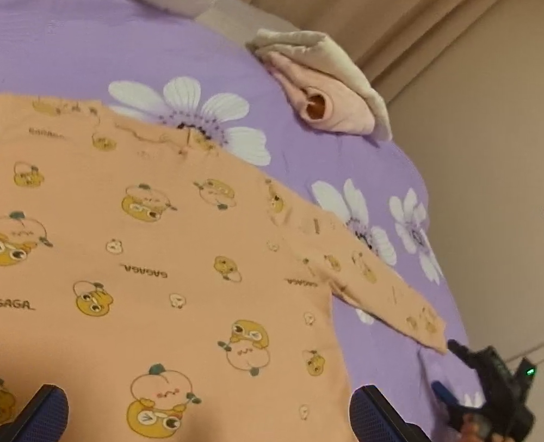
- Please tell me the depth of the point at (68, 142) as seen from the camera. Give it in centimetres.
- Roughly 24.0 cm
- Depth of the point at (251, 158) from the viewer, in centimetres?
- Roughly 43.0 cm
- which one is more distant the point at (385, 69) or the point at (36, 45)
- The point at (385, 69)
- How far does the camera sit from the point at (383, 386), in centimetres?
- Roughly 32.1 cm
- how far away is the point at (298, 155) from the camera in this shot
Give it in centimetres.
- Roughly 50.3 cm
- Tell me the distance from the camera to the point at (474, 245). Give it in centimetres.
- Roughly 101.7 cm
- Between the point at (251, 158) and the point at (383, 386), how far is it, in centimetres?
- Roughly 31.5 cm
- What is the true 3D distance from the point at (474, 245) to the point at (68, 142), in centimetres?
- Roughly 117.4 cm
